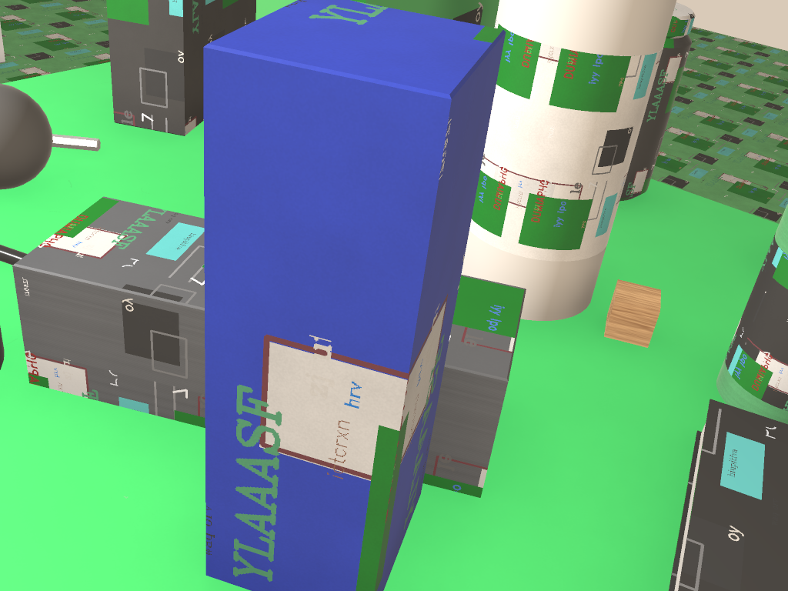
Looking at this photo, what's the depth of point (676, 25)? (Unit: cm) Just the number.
57.1
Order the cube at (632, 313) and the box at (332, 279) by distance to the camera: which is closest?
box
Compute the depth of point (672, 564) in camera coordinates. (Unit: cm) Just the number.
33.9
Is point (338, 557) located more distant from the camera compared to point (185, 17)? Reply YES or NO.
NO
